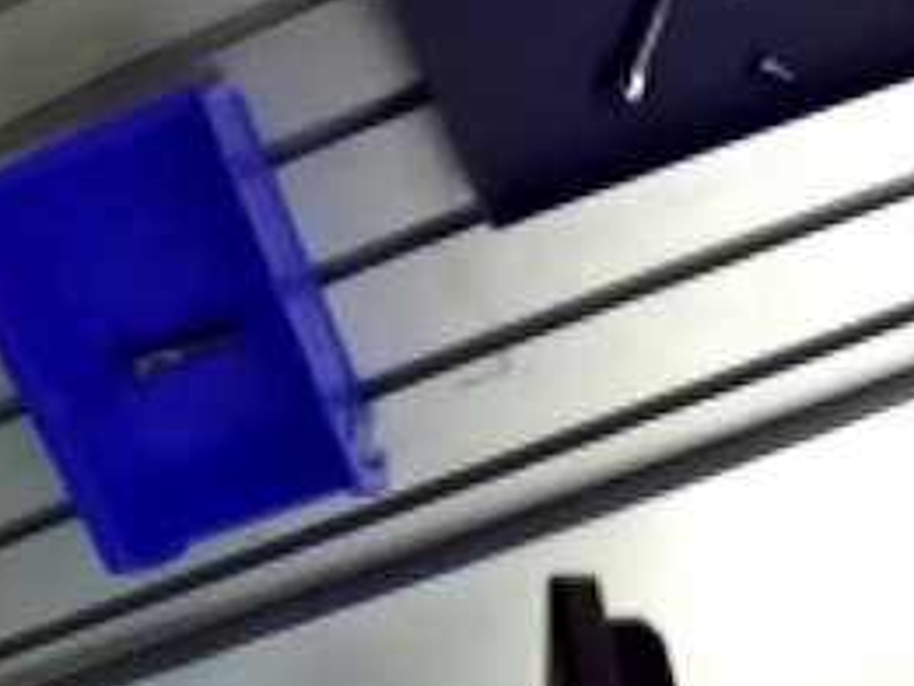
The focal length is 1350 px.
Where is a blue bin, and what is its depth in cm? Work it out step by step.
Position in the image: (120, 239)
Edge pixels: (81, 139), (243, 523)
Apparent size = √((243 - 81)² + (523 - 139)²) = 417 px
True size ≈ 15.9 cm
Depth = focal length · true size / apparent size = 1350 · 15.9 / 417 = 51.5 cm
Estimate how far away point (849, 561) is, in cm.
54.7
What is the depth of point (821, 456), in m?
0.53
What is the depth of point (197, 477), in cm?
52.8
